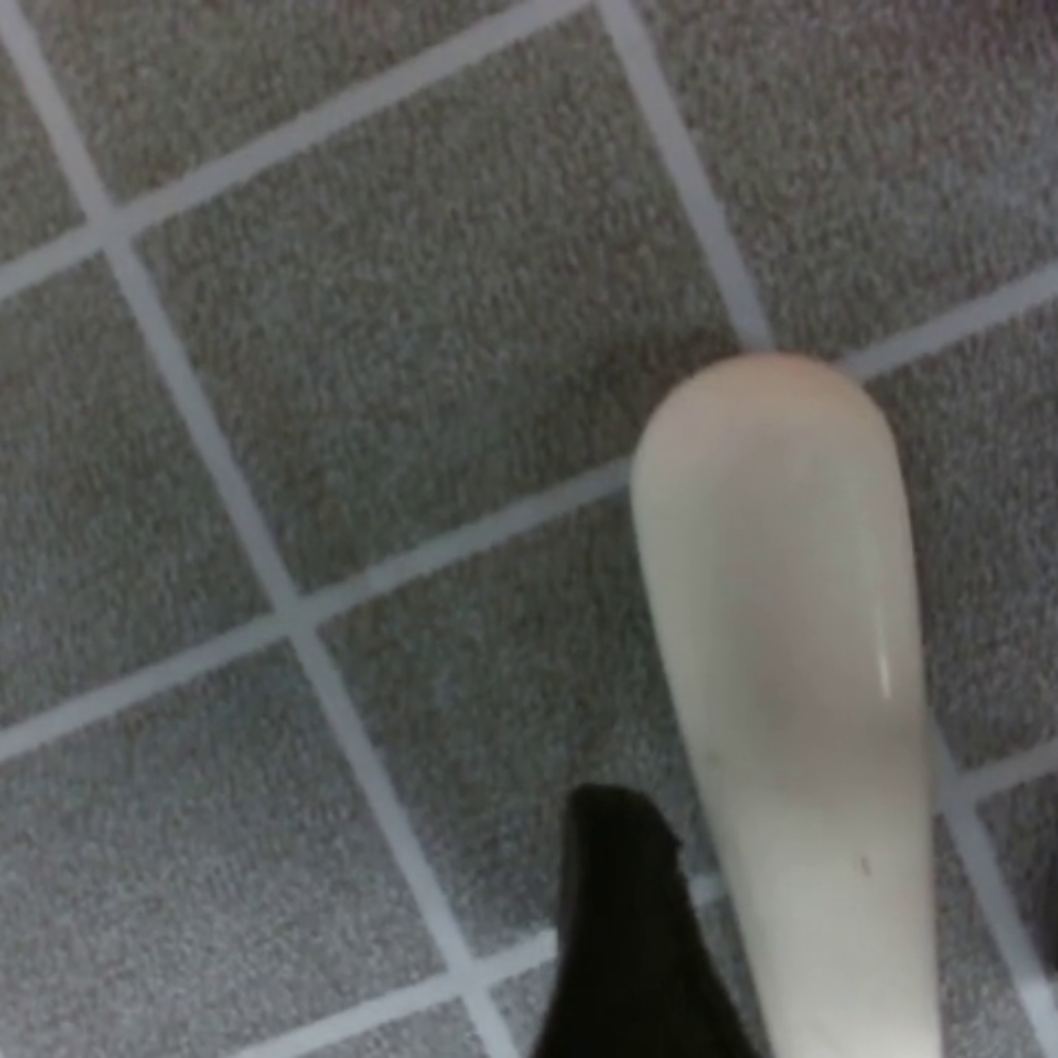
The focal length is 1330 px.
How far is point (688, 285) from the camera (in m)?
0.124
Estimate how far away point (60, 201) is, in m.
0.129
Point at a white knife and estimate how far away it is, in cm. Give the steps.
Position in the image: (794, 708)
Endpoints: (680, 725), (925, 696)
Apparent size = sqrt((925 - 680)^2 + (725 - 696)^2) = 247 px
Real size ≈ 2.1 cm
Distance = focal length * real size / apparent size = 1330 * 2.1 / 247 = 11.3 cm
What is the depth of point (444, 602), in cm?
13.0
